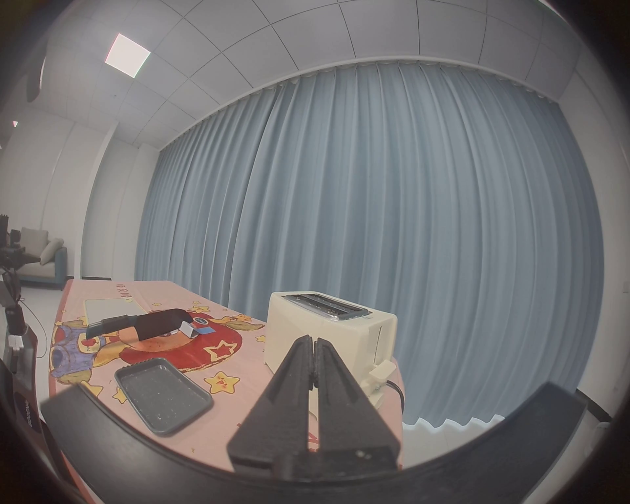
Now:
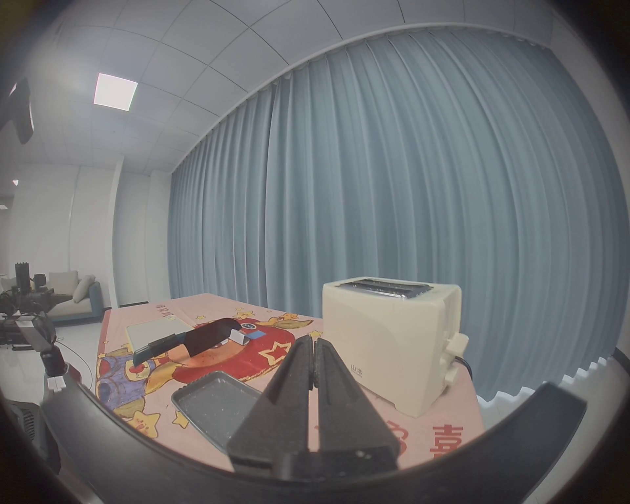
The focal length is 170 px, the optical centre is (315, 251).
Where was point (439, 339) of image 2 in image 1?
[359, 363]
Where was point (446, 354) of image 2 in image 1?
[370, 378]
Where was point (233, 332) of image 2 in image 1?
[184, 324]
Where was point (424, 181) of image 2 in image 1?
[398, 209]
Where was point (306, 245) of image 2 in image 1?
[276, 250]
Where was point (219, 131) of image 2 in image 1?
[216, 119]
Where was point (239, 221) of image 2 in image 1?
[215, 214]
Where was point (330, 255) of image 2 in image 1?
[296, 263]
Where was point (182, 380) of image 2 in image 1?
[127, 360]
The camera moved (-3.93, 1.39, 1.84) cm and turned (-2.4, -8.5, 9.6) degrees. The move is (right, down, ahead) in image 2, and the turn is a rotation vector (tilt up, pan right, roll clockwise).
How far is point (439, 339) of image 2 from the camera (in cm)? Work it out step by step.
Same point in image 1: (359, 363)
Lens distortion: too large to triangulate
Depth ≈ 15.0 cm
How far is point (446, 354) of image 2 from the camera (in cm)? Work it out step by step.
Same point in image 1: (370, 378)
Lens distortion: too large to triangulate
Depth ≈ 16.2 cm
